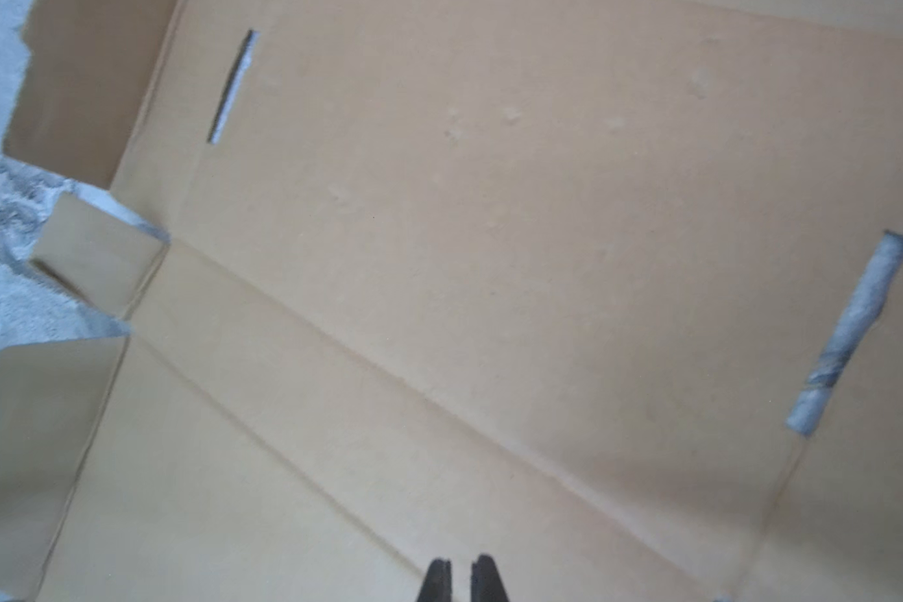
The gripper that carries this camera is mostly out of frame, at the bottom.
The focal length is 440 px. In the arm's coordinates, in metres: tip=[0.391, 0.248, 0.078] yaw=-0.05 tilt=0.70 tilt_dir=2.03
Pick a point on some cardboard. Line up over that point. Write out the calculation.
Cardboard: at (530, 215)
Spot straight below the gripper: (524, 510)
Error right in the picture ~ 0.005 m
Error up in the picture ~ 0.099 m
Picture right, in the arm's axes = (cos(yaw), sin(yaw)) = (cos(-0.05), sin(-0.05)) = (0.999, -0.050)
Picture up, in the arm's axes = (-sin(yaw), cos(yaw)) = (0.050, 0.999)
Move = error right * picture right + error up * picture up = 0.005 * (0.999, -0.050) + 0.099 * (0.050, 0.999) = (0.010, 0.099) m
Goal = tip + move = (0.391, 0.248) + (0.010, 0.099) = (0.401, 0.347) m
Distance to move = sqrt(0.010**2 + 0.099**2) = 0.100 m
Lined up before moving (within 0.02 m)? 0.100 >= 0.02, so no
